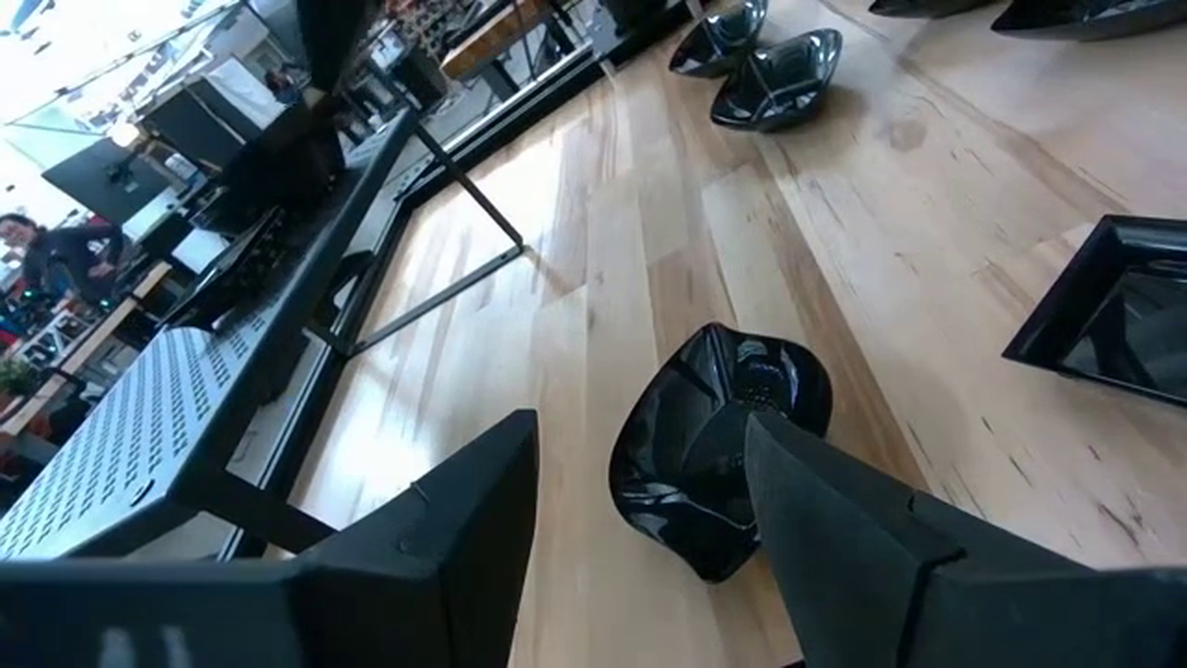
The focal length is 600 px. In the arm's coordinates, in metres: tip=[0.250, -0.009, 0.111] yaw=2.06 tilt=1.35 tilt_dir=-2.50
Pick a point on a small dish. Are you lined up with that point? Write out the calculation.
Small dish: at (772, 91)
Where the gripper would land if it went straight down: below the picture
Gap right in the picture ≈ 0.077 m
Gap up in the picture ≈ 0.333 m
Picture right, in the arm's axes = (cos(yaw), sin(yaw)) = (cos(2.06), sin(2.06)) = (-0.470, 0.883)
Picture up, in the arm's axes = (-sin(yaw), cos(yaw)) = (-0.883, -0.470)
Move = gap right × picture right + gap up × picture up = 0.077 × (-0.470, 0.883) + 0.333 × (-0.883, -0.470) = (-0.330, -0.089) m
Target = tip + move = (0.250, -0.009) + (-0.330, -0.089) = (-0.080, -0.098) m
Distance to move = √((-0.330)² + (-0.089)²) = 0.342 m
Lined up (within 0.02 m)? 0.342 ≥ 0.02, so no
